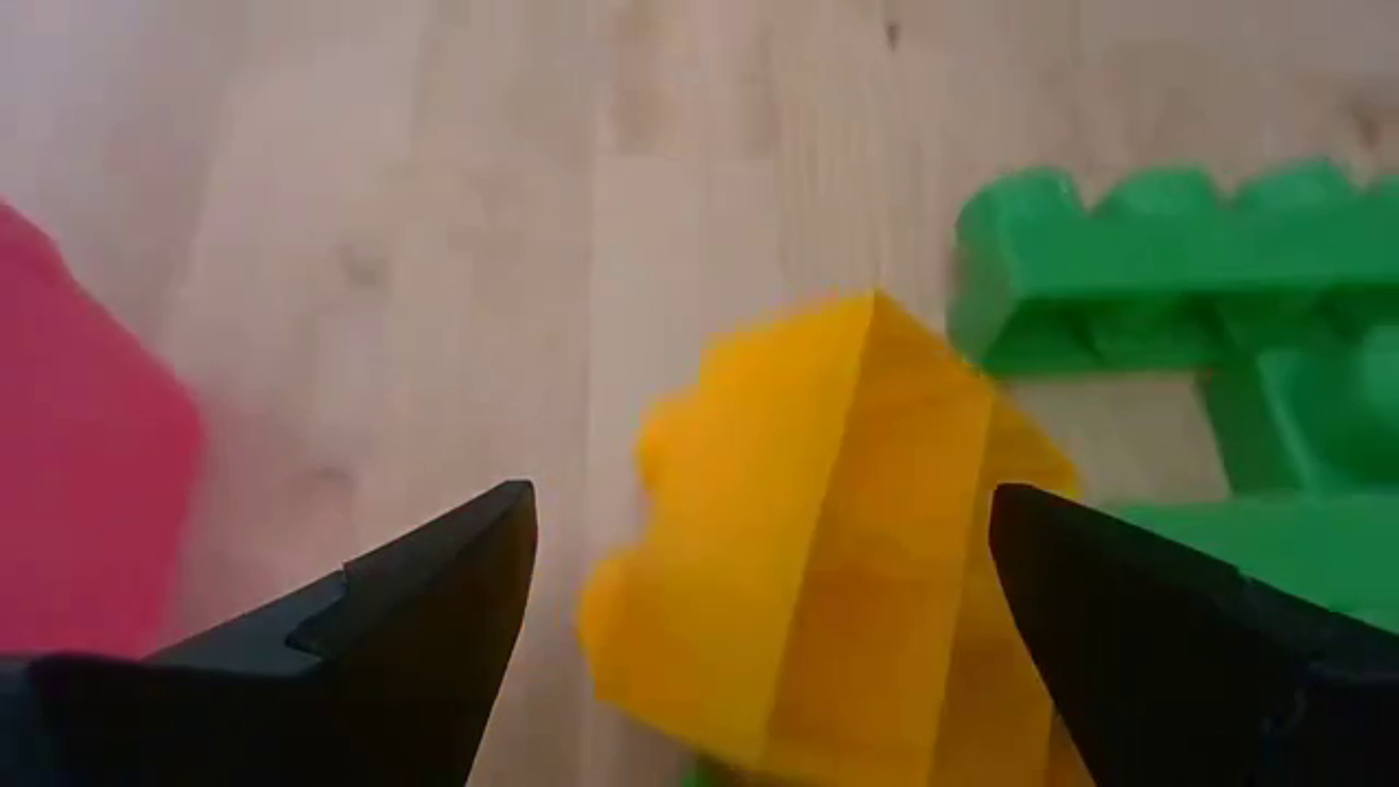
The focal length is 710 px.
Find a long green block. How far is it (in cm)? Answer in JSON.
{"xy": [1177, 276], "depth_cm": 12.6}
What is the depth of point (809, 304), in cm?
15.3
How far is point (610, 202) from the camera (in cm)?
16.1
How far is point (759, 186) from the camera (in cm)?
16.4
